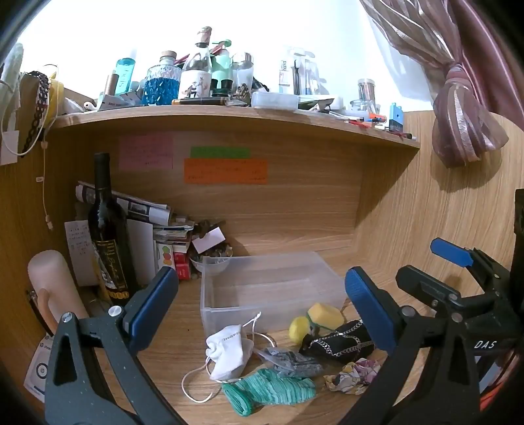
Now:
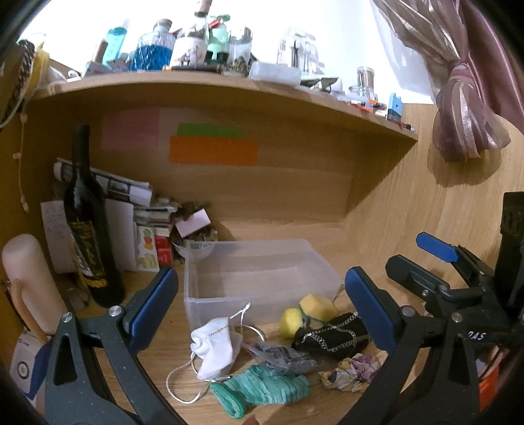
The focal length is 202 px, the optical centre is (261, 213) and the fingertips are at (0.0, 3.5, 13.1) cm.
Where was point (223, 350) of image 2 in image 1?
[234, 353]
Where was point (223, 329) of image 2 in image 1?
[235, 335]
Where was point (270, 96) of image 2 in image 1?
[272, 122]
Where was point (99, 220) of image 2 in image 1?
[121, 238]
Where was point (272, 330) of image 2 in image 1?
[282, 337]
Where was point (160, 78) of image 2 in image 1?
[170, 111]
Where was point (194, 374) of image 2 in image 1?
[208, 376]
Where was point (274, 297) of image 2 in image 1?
[284, 307]
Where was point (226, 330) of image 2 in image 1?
[238, 336]
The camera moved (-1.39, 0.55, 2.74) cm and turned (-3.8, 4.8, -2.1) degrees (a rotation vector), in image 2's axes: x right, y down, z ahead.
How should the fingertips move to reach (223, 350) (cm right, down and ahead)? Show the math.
In image 1: (234, 353)
Lens distortion: too large to triangulate
Depth ≈ 18.0 cm
Right of the camera ≈ -4.2 cm
Down from the camera ≈ 15.0 cm
From the fingertips = (right, down, depth) - fingertips = (-4.2, 15.0, 18.0) - (0.0, 3.5, 13.1) = (-4.2, 11.5, 4.9) cm
Would closing now pinch that exact spot? no
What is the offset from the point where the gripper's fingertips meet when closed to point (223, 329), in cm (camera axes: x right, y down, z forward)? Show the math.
In image 1: (235, 335)
Lens distortion: too large to triangulate
Depth ≈ 20.5 cm
Right of the camera ≈ -4.5 cm
Down from the camera ≈ 13.7 cm
From the fingertips = (right, down, depth) - fingertips = (-4.5, 13.7, 20.5) - (0.0, 3.5, 13.1) = (-4.5, 10.2, 7.4) cm
Would closing now pinch that exact spot? no
